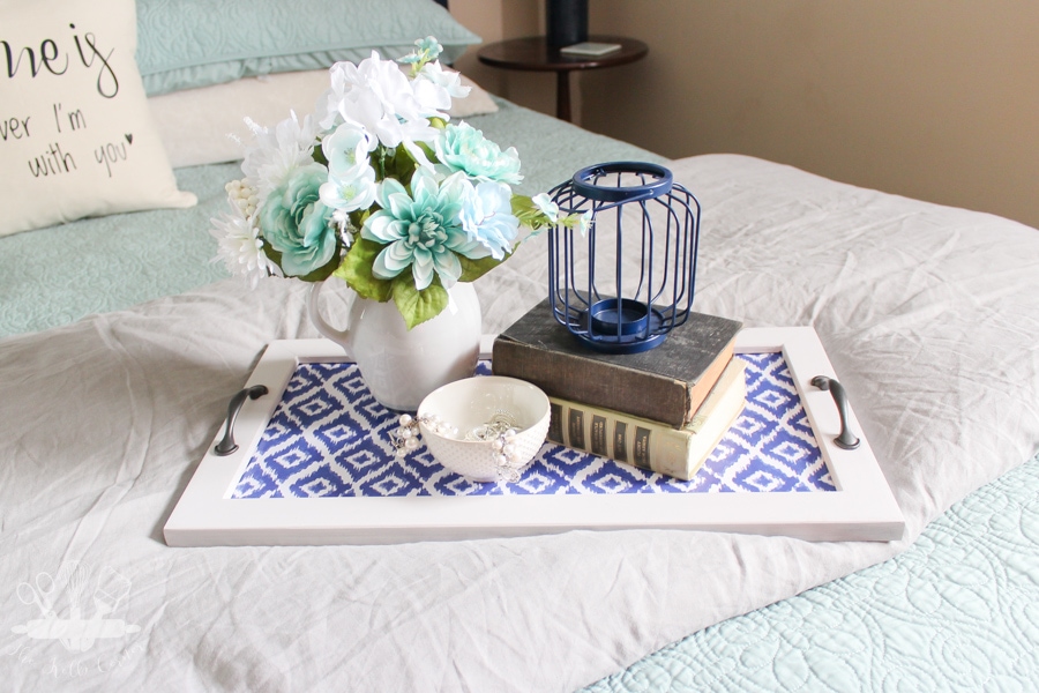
How broad is the artificial flower bouquet? Round it.
about 12 in

Say the depth of the white wooden serving tray. Round it.
about 41 in

Tell me the distance from the camera to the brown hardback book located at (x=620, y=375). Round it.
about 43 in

What is the real-world size of the brown hardback book located at (x=620, y=375) at its longest? Round it.
about 8 in

What is the real-world size of the white wooden serving tray at its longest? Round it.
about 23 in

